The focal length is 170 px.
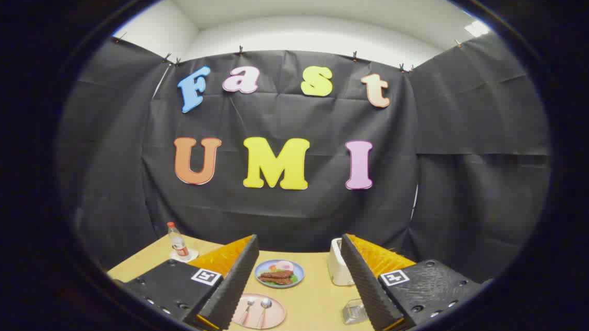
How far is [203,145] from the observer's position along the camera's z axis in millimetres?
865

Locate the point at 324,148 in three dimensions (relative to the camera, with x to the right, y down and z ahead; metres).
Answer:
(0.160, -0.108, 0.894)

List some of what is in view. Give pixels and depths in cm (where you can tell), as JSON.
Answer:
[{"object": "pink plate", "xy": [275, 316]}, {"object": "light wooden table", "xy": [312, 294]}, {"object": "white toaster", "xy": [339, 270], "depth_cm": 45.2}, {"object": "bottle", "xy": [178, 242], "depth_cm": 49.8}, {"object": "wire cutlery holder", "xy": [355, 311]}, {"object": "fork", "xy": [246, 310]}]

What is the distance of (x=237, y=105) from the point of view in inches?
34.48

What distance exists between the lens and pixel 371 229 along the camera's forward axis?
0.885 m

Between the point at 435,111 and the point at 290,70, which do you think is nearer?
the point at 435,111

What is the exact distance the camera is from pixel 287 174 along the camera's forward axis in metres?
0.888

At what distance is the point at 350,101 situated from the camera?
896 mm

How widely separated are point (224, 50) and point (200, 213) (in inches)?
51.65

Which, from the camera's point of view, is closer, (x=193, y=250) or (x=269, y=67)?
(x=193, y=250)

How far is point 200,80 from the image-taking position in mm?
846

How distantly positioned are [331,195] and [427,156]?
2.138ft

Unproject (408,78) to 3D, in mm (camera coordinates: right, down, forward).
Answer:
(818, -731, 835)

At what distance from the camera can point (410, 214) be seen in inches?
33.48

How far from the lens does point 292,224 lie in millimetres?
873

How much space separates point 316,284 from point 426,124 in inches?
44.55

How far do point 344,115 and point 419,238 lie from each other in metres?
1.006

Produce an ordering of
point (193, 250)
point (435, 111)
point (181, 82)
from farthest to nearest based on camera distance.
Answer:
1. point (181, 82)
2. point (435, 111)
3. point (193, 250)
